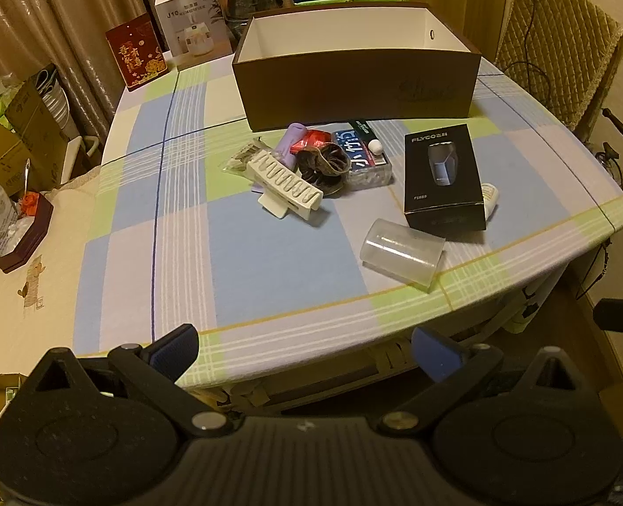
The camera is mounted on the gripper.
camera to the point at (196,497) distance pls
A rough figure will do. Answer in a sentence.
The range from the camera to the point at (196,497) is 4 cm.
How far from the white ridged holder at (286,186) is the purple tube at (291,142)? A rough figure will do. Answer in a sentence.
Going straight from the purple tube at (291,142) to the white ridged holder at (286,186) covers 8 cm.
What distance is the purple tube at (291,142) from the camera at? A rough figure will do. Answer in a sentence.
Along the camera's viewing axis, the purple tube at (291,142) is 40 cm out.
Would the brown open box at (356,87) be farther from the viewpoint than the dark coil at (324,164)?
Yes
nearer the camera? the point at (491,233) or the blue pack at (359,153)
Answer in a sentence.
Comparing the point at (491,233) and the blue pack at (359,153), the smaller distance from the camera belongs to the point at (491,233).
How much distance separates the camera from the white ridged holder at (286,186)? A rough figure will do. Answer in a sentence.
The estimated depth of the white ridged holder at (286,186) from the camera is 36 cm.
